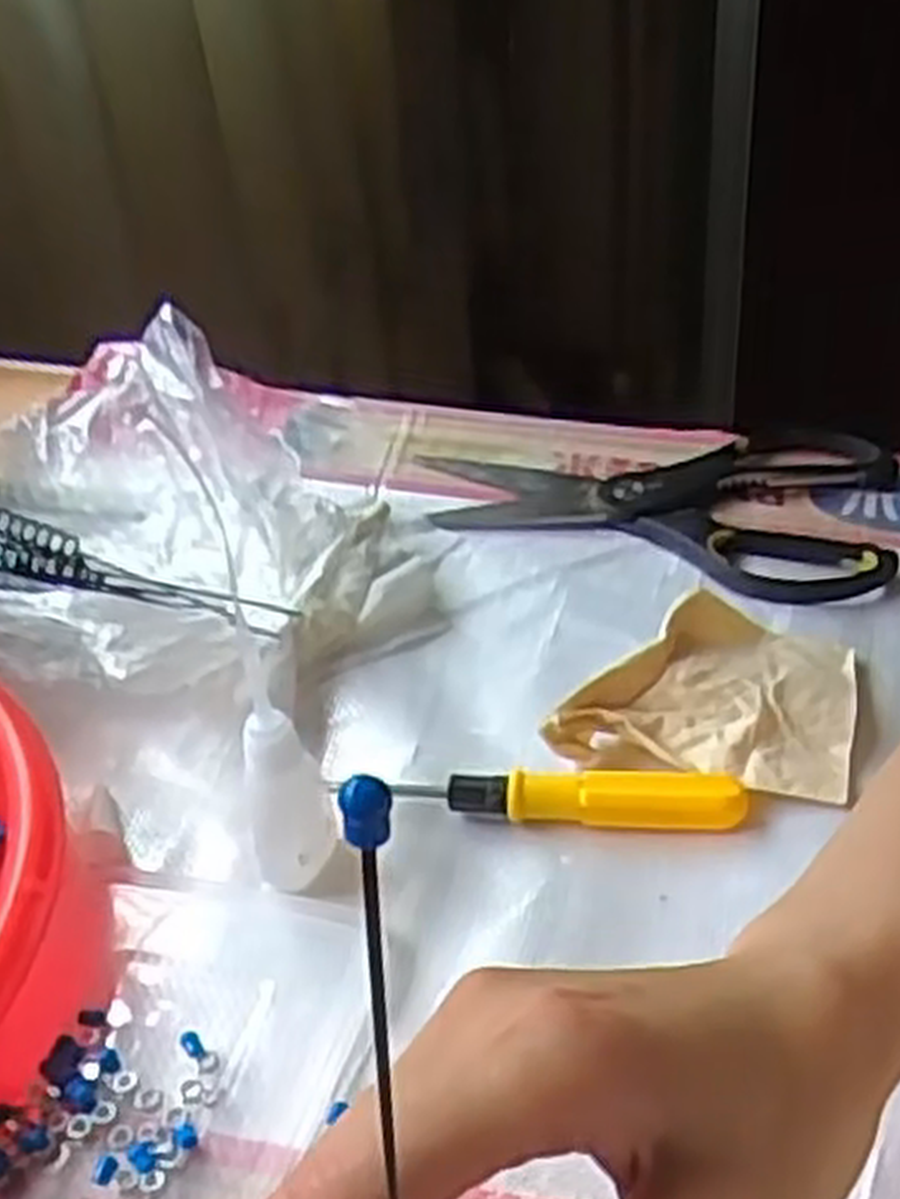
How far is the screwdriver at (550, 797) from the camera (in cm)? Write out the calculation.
Edges: (396, 797), (754, 797)
True size across the line of sight ≈ 12.2 cm
Size in the image = 754 − 396 = 358 px
Focal length ≈ 1300 px
Distance from the camera = focal length × true size / size in the image = 1300 × 12.2 / 358 = 44.3 cm
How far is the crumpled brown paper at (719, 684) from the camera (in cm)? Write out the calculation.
Edges: (543, 722), (853, 770)
True size across the line of sight ≈ 11.4 cm
Size in the image = √((853 − 543)² + (770 − 722)²) = 314 px
Distance from the camera = focal length × true size / size in the image = 1300 × 11.4 / 314 = 47.2 cm
